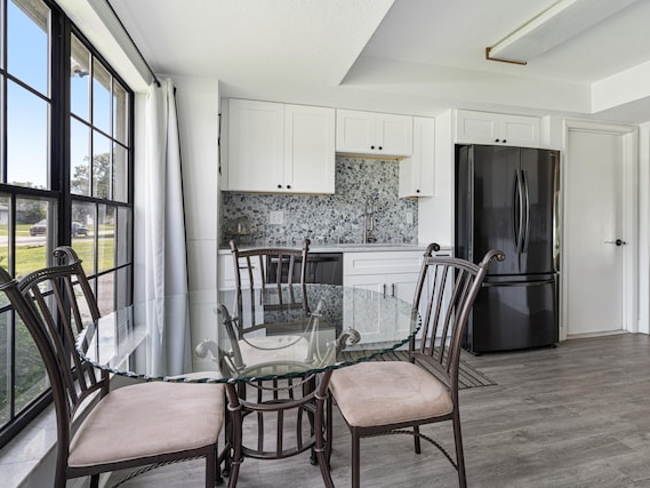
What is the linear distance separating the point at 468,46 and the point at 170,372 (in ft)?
9.68

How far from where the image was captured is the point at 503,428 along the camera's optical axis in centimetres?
204

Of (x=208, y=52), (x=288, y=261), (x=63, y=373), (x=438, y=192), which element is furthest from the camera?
(x=438, y=192)

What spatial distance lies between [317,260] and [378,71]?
1.60 m

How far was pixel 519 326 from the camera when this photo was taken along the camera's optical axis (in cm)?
331

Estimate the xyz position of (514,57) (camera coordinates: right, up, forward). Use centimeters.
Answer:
(145, 143, 280)

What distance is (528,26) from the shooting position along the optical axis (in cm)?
242

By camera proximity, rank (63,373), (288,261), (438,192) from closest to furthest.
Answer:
(63,373) → (288,261) → (438,192)

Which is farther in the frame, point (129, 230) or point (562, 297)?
point (562, 297)

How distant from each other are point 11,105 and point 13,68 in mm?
138

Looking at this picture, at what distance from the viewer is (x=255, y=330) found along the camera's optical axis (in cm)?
153

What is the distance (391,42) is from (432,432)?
8.61ft

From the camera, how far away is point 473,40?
2694 millimetres

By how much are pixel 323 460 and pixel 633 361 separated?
10.3 feet

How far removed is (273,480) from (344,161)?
9.43 ft

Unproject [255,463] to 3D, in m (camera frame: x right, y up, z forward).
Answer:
(-0.33, -1.05, 1.81)

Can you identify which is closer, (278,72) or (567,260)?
(278,72)

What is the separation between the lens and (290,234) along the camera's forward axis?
3670mm

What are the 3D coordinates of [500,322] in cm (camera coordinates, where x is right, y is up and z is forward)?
(157, -70, 328)

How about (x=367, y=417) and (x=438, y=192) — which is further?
(x=438, y=192)

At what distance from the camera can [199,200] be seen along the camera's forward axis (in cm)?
286

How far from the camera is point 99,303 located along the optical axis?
2.21 metres

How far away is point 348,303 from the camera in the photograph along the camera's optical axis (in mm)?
1915
